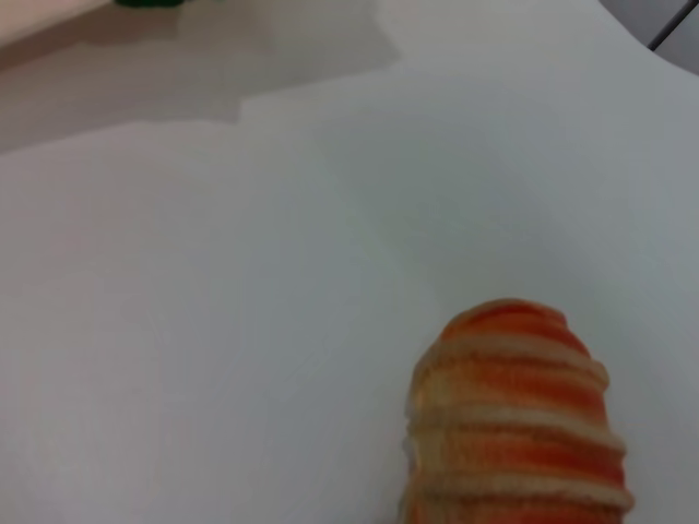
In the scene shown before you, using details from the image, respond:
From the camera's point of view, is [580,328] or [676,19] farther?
[676,19]

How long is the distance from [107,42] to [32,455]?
144 millimetres

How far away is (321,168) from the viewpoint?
236mm

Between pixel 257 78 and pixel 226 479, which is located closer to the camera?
pixel 226 479

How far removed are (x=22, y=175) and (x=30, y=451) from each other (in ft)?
0.28

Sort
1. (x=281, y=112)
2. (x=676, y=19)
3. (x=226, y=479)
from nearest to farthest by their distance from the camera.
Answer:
1. (x=226, y=479)
2. (x=281, y=112)
3. (x=676, y=19)

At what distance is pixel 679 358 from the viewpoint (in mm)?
238

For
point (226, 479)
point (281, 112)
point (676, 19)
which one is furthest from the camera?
point (676, 19)

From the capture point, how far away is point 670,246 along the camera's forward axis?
0.854 feet

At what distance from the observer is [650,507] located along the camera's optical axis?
8.26 inches

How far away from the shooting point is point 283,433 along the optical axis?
191 millimetres

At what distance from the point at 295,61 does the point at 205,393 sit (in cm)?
13.3

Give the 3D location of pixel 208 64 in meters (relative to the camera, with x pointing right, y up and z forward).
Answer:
(-0.054, 0.073, 0.243)

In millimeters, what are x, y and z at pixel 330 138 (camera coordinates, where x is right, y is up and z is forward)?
(-10, 46, 242)

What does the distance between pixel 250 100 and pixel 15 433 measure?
0.13 meters

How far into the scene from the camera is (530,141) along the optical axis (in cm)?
26.6

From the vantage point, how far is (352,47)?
0.869 ft

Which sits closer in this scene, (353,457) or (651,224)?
(353,457)

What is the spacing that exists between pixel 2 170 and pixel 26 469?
9.2cm

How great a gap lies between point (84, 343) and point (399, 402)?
9.4cm

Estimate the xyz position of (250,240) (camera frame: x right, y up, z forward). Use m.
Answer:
(-0.035, 0.007, 0.216)

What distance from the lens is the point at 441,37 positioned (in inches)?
11.03

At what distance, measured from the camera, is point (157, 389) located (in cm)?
18.8
